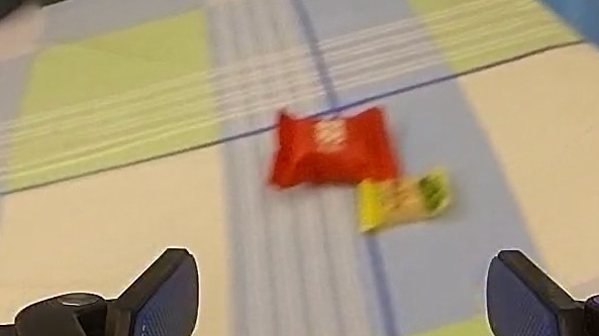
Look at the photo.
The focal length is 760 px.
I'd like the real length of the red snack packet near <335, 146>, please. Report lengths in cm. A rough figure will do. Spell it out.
Seven centimetres.

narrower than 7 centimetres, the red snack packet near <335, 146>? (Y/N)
Y.

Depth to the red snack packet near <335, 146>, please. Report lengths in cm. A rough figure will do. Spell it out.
Forty centimetres.

